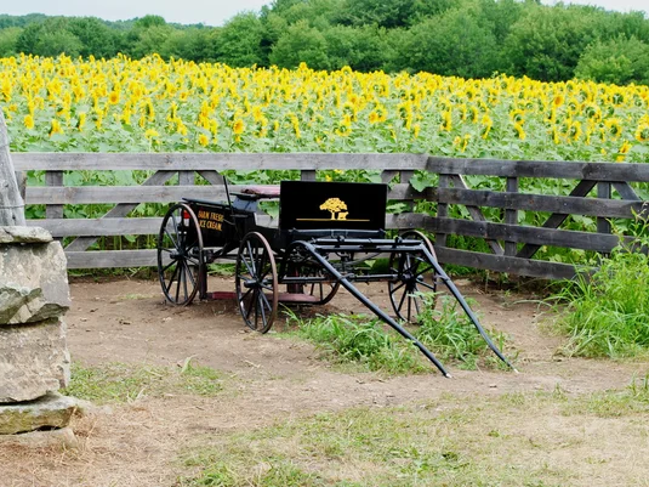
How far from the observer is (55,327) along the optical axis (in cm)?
525

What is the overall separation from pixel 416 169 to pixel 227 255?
2780mm

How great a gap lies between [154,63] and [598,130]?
10480 mm

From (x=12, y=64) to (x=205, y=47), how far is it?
16.8 meters

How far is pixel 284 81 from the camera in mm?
16496

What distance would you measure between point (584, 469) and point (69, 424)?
2.32 metres

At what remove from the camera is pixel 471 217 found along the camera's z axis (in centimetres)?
1120

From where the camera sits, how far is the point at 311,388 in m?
6.57

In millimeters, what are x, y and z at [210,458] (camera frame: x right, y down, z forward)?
(-499, 940, 5106)

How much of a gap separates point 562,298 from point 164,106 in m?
6.15

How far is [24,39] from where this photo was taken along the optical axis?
1733 inches

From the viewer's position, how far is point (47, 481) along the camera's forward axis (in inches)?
191

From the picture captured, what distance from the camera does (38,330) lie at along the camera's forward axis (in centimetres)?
519

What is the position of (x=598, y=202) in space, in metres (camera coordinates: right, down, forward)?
(2.24, -0.34, 9.54)

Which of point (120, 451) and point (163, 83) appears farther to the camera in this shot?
point (163, 83)

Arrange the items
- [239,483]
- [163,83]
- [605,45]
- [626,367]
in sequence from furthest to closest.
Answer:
[605,45], [163,83], [626,367], [239,483]

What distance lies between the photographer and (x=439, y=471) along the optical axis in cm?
496

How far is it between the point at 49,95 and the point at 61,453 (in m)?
8.60

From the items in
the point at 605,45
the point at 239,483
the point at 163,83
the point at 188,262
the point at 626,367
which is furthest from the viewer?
the point at 605,45

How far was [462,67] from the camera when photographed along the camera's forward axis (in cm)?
3065

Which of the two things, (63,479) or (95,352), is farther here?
(95,352)

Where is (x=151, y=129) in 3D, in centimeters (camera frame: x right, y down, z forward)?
(-171, -113, 1150)

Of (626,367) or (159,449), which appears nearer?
(159,449)
